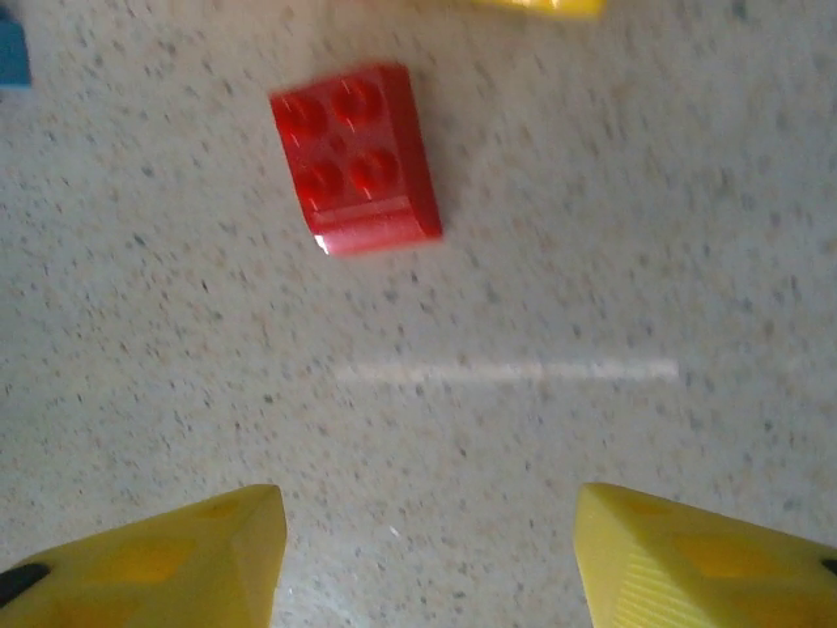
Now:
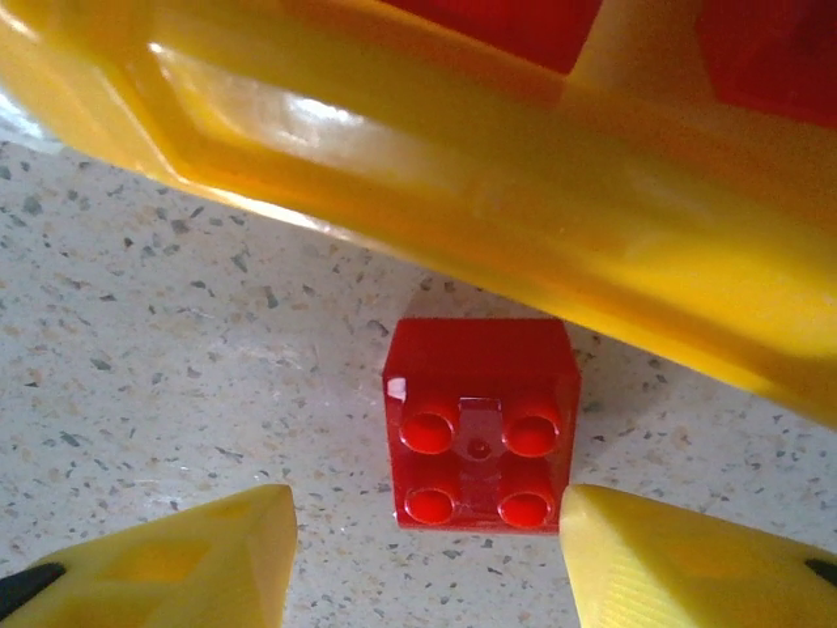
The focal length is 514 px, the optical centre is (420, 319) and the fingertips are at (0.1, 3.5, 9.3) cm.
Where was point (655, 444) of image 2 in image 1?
[507, 146]
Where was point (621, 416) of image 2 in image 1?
[472, 126]
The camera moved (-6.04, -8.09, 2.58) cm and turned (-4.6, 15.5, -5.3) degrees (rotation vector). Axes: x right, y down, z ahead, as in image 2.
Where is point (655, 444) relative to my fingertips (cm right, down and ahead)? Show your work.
Match in image 1: (507, 146)
Lens distortion: small
Corrected for the turn = (507, 146) rotated by (4.6, -15.5, 5.3) degrees = (385, 104)
Disparity in y = 104 - 444 = -340 px
Pixels from centre = 104 - 319 = -215 px
Depth = (focal length × move down - pixels from centre × move ahead) / disparity = (514 × (-8.09) - (-215) × 2.58) / (-340) = (-4158.26 - (-554.7)) / (-340) = -3603.56 / (-340) = 10.6 cm
Right of the camera = (x - centre x) × depth / focal length = (655 - 420) × 10.6 / 514 = 4.8 cm
Down from the camera = (y - centre y) × depth / focal length = (444 - 319) × 10.6 / 514 = 2.6 cm
From the fingertips = (right, down, depth) - fingertips = (4.8, 2.6, 10.6) - (0.1, 3.5, 9.3) = (4.7, -0.9, 1.3) cm
Is that point where the fingertips would close? no
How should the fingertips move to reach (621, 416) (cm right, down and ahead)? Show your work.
Match in image 1: (472, 126)
Lens distortion: small
Corrected for the turn = (472, 126) rotated by (4.6, -15.5, 5.3) degrees = (352, 76)
Disparity in y = 76 - 416 = -340 px
Pixels from centre = 76 - 319 = -243 px
Depth = (focal length × move down - pixels from centre × move ahead) / disparity = (514 × (-8.09) - (-243) × 2.58) / (-340) = (-4158.26 - (-626.94)) / (-340) = -3531.32 / (-340) = 10.4 cm
Right of the camera = (x - centre x) × depth / focal length = (621 - 420) × 10.4 / 514 = 4.1 cm
Down from the camera = (y - centre y) × depth / focal length = (416 - 319) × 10.4 / 514 = 2.0 cm
From the fingertips = (right, down, depth) - fingertips = (4.1, 2.0, 10.4) - (0.1, 3.5, 9.3) = (4.0, -1.5, 1.1) cm
Is that point where the fingertips would close? no
